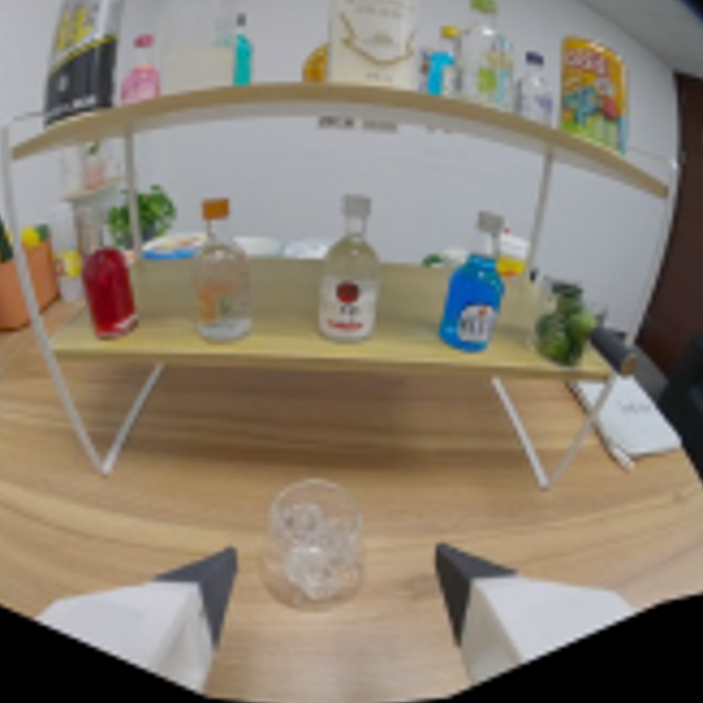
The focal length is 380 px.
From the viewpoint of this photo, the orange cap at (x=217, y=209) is 21.2 centimetres away.
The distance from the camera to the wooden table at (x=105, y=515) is 27.8 centimetres.
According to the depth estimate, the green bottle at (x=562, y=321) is 25.0 centimetres from the camera.
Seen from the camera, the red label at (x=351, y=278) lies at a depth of 23.6 centimetres.
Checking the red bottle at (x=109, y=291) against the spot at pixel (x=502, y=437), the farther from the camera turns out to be the spot at pixel (x=502, y=437).
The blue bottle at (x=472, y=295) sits 24.7 centimetres from the camera.
